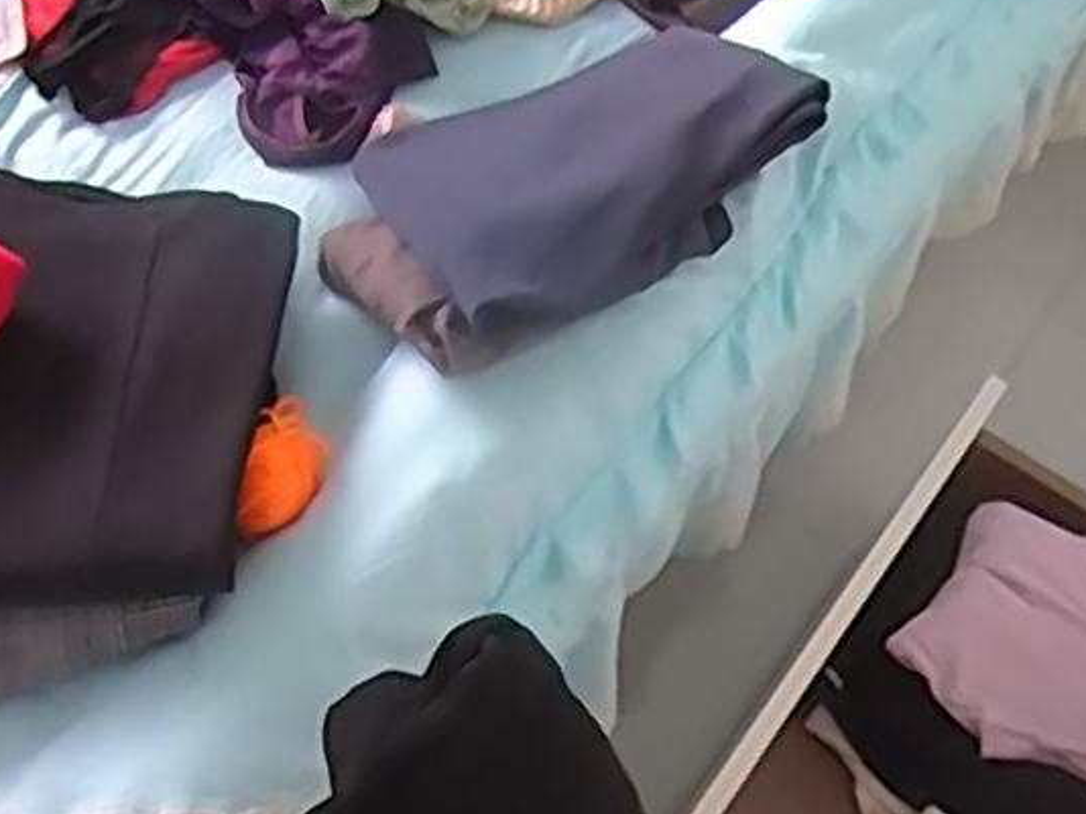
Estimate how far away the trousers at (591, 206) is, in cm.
91.9
